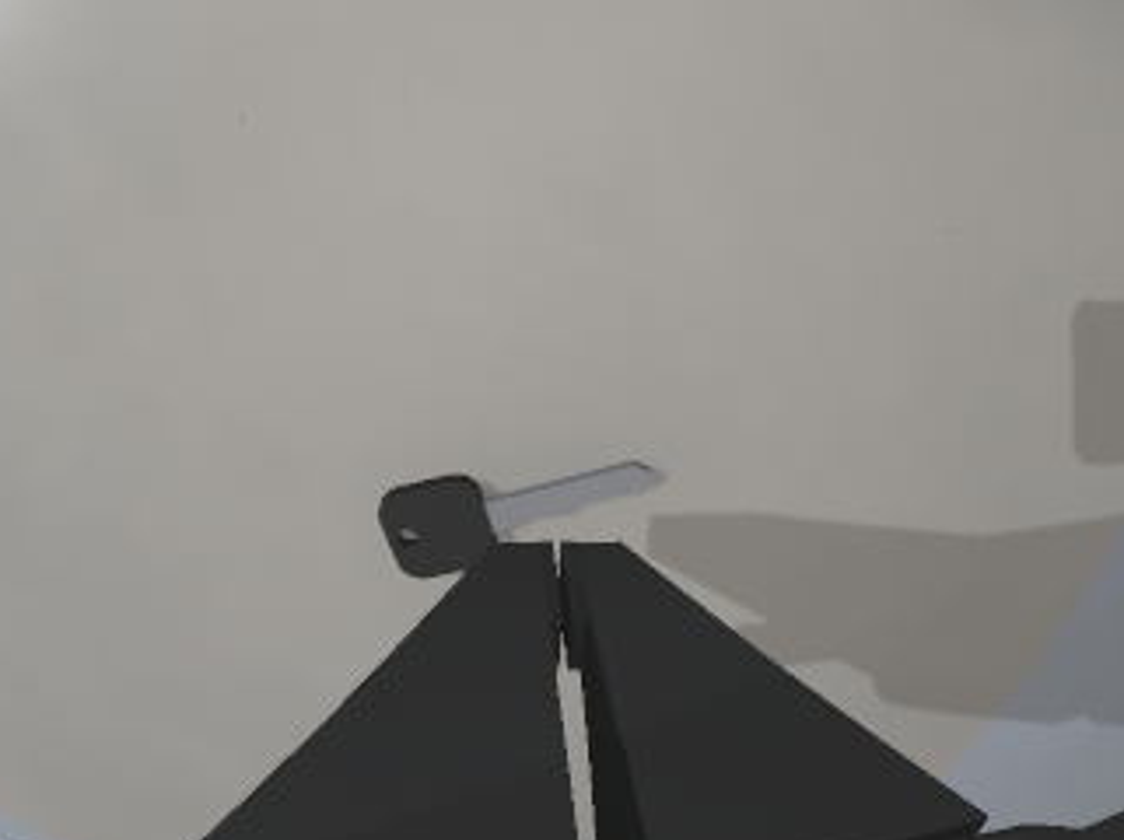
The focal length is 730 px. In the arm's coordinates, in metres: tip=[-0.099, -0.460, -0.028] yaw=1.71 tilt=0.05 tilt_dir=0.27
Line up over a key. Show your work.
Key: pixel (474, 519)
Spot straight below the gripper: (546, 493)
Error right in the picture ≈ -0.013 m
Error up in the picture ≈ -0.005 m
Picture right, in the arm's axes = (cos(yaw), sin(yaw)) = (cos(1.71), sin(1.71)) = (-0.139, 0.990)
Picture up, in the arm's axes = (-sin(yaw), cos(yaw)) = (-0.990, -0.139)
Move = error right × picture right + error up × picture up = -0.013 × (-0.139, 0.990) + (-0.005) × (-0.990, -0.139) = (0.007, -0.012) m
New position = tip + move = (-0.099, -0.460) + (0.007, -0.012) = (-0.092, -0.472) m
Length of the move = √(0.007² + (-0.012)²) = 0.014 m
Lined up already (within 0.02 m)? 0.014 < 0.02, so yes
